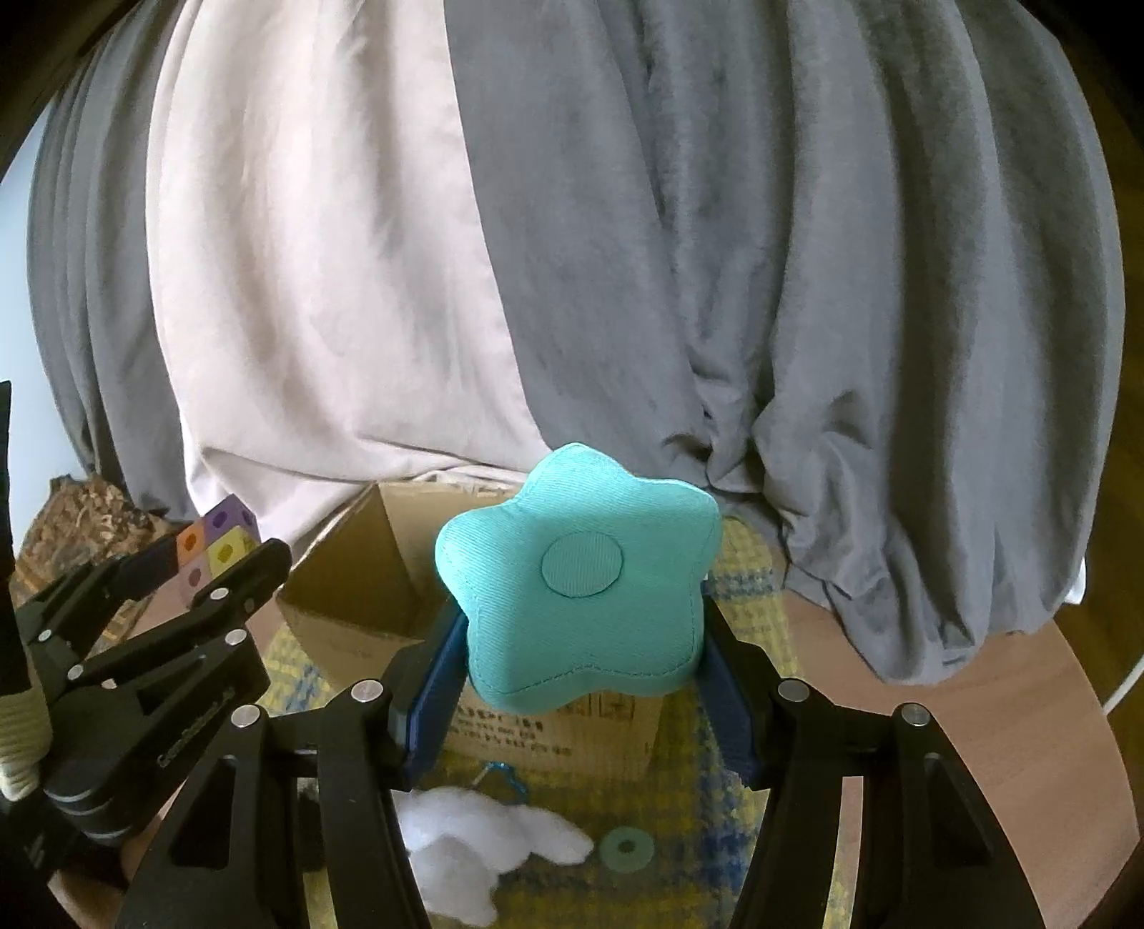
Q1. will need to grip the teal star-shaped cushion at column 573, row 582, how wide is it
A1. 6.6 cm.

Q2. What's the distance to the white plush toy at column 462, row 840 from the camera position?
A2. 18.3 cm.

Q3. How far does the cardboard box at column 367, row 588 lie from the point of view of this shot?
A3. 32.2 cm.

